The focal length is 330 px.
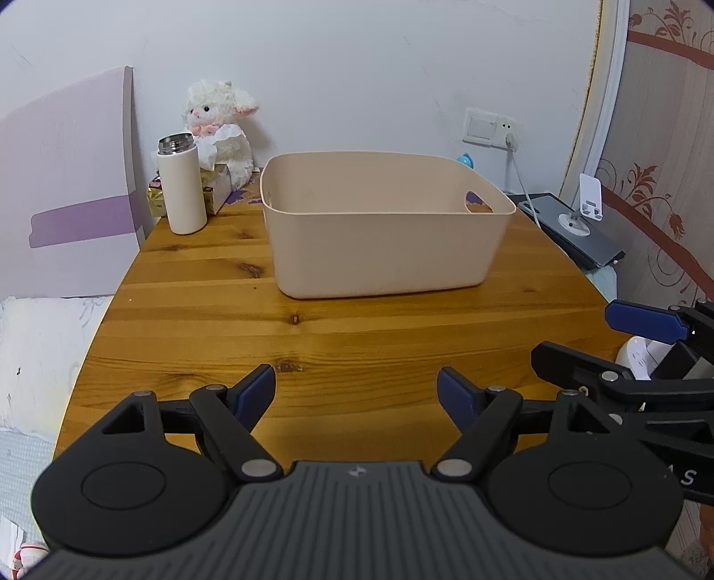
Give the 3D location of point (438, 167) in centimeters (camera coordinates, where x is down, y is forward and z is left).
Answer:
(-19.2, 49.0, -12.7)

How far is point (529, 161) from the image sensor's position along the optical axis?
80.5cm

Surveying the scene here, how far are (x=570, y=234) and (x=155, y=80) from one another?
1026 mm

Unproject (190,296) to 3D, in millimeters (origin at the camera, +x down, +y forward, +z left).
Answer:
(8, 370, 203)

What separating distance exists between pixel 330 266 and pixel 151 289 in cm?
24.5

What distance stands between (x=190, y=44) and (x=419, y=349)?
72.3cm

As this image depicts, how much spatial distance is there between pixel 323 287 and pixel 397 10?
0.625 m

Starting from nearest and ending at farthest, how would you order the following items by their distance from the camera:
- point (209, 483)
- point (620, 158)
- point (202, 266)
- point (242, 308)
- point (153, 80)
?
point (209, 483) < point (242, 308) < point (202, 266) < point (153, 80) < point (620, 158)

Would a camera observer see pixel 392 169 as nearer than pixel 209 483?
No

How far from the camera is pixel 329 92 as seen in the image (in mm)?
629

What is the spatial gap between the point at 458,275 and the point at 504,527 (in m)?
0.364

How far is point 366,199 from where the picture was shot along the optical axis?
0.504 metres

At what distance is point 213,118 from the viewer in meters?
0.525

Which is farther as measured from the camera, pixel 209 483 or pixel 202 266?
pixel 202 266

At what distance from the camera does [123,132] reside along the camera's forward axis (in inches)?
20.24

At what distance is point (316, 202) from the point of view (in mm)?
487

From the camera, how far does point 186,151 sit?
40.0 centimetres

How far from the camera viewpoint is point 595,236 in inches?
27.47

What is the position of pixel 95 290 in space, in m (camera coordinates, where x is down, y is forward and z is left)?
(0.003, 0.670, 0.684)

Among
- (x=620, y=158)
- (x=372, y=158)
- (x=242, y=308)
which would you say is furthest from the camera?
(x=620, y=158)

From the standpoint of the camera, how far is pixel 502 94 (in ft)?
2.202

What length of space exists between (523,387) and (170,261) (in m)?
0.477

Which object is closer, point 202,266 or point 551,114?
point 202,266
